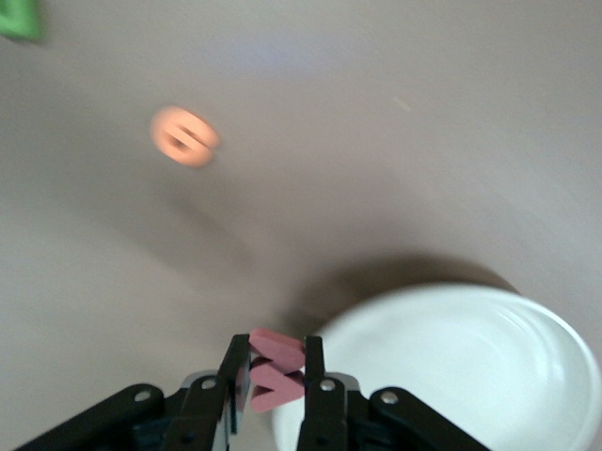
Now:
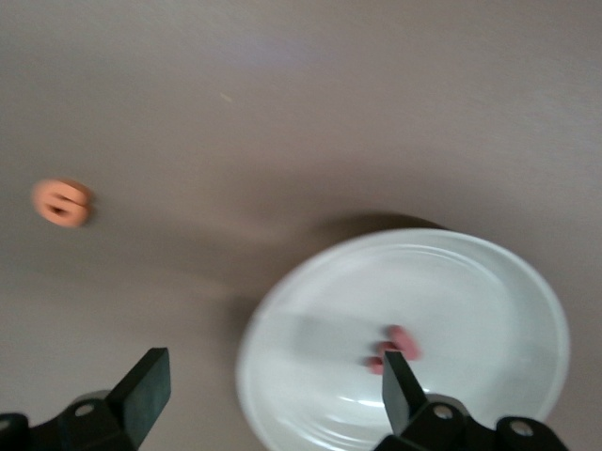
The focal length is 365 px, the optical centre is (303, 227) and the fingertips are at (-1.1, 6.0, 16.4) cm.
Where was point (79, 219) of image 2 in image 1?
[198, 160]
